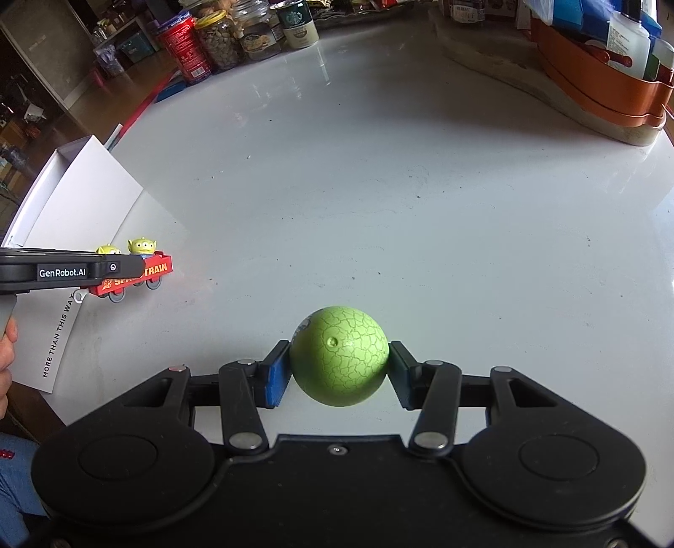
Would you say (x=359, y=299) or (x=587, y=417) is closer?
(x=587, y=417)

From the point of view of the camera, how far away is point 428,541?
0.03 meters

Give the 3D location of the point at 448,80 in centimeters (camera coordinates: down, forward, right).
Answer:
(-24.5, 32.1, 13.4)

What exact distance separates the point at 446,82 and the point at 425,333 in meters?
0.31

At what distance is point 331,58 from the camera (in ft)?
1.33

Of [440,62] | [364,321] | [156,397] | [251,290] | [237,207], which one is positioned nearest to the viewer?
[156,397]

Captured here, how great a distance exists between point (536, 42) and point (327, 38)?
355 mm

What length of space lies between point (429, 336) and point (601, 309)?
5.59 inches

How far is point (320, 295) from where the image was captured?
238mm

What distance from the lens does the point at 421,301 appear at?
21.8 cm

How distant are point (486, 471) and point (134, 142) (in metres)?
0.66

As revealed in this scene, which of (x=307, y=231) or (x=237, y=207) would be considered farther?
(x=237, y=207)

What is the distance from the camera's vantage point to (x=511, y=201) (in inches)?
9.18

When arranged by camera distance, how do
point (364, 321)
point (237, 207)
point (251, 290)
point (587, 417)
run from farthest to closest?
point (237, 207) → point (251, 290) → point (364, 321) → point (587, 417)

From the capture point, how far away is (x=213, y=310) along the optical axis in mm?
255

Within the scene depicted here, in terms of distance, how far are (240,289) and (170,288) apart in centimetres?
8.6

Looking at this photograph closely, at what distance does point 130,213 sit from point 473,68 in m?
0.50

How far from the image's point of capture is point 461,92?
30.5 cm

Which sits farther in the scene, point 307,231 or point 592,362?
point 307,231

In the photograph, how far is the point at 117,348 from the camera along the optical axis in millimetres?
266

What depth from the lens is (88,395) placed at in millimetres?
251

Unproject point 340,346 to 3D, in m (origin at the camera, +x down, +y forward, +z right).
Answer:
(0.025, 0.110, 0.000)

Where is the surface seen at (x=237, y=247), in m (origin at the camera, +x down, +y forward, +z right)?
(-0.027, 0.278, -0.095)
